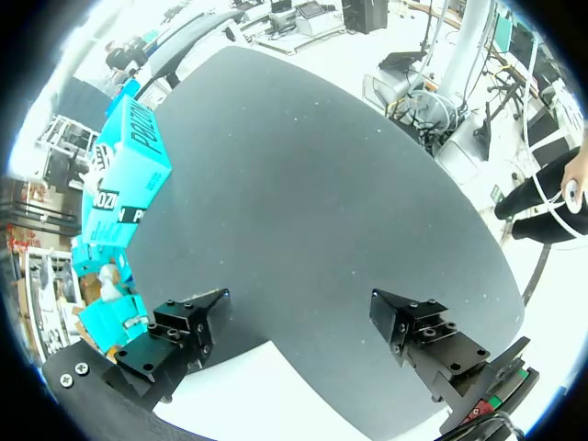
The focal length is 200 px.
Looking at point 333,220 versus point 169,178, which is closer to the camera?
point 333,220

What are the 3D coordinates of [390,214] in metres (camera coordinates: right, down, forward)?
(0.128, -0.016, 0.254)

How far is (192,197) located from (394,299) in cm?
38.0

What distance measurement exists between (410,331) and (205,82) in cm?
67.7

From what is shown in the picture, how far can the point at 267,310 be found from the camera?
277 mm

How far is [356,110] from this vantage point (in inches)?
11.33

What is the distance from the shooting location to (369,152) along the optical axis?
0.273 meters

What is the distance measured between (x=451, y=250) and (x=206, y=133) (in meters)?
0.517

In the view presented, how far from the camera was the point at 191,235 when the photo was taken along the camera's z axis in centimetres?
33.1

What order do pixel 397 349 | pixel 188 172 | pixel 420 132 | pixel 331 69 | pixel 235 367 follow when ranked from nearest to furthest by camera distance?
pixel 397 349, pixel 235 367, pixel 188 172, pixel 420 132, pixel 331 69

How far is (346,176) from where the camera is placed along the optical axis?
0.907 feet

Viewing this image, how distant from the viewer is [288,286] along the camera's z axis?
27.4 centimetres

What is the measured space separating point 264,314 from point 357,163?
0.272 meters

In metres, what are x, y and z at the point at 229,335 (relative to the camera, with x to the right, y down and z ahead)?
(-0.124, 0.194, 0.287)

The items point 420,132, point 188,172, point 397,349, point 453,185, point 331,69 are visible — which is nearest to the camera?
point 397,349

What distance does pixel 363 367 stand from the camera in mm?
228

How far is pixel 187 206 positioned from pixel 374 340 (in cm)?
40.7

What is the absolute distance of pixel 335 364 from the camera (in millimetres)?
239

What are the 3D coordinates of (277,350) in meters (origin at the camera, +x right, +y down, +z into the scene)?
(-0.034, 0.198, 0.261)

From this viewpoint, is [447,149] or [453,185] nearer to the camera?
[453,185]

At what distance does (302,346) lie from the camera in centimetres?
25.5

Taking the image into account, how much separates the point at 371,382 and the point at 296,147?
407 mm
